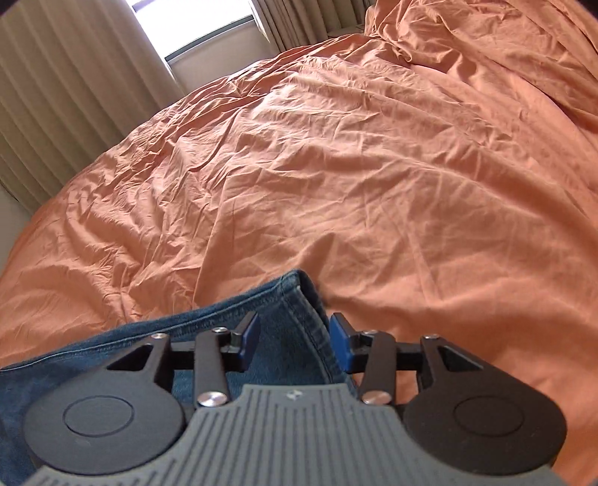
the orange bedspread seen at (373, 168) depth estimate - 27.6 centimeters.
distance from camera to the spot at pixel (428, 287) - 18.7 centimeters.
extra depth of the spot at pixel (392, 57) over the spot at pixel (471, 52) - 10.7 centimeters.
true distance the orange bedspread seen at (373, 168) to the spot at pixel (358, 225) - 7.3 centimeters.
